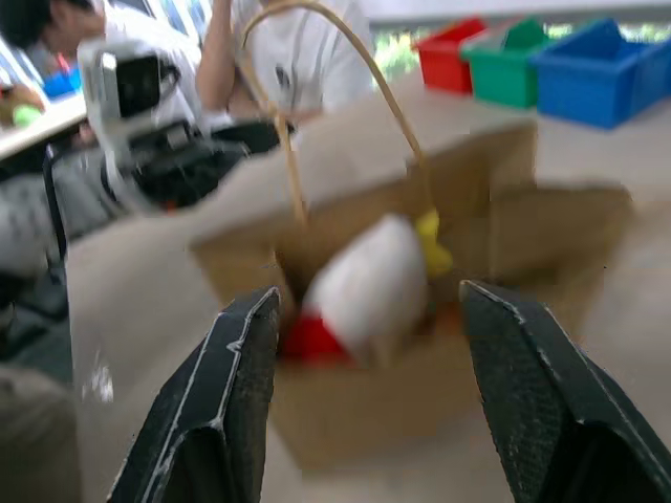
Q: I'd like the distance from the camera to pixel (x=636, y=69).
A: 16.7 inches
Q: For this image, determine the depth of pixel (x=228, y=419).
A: 2.4 inches
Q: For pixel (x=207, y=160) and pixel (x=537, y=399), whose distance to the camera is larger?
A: pixel (x=207, y=160)
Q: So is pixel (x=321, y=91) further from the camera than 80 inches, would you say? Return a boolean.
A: false
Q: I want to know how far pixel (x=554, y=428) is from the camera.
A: 2.5 inches
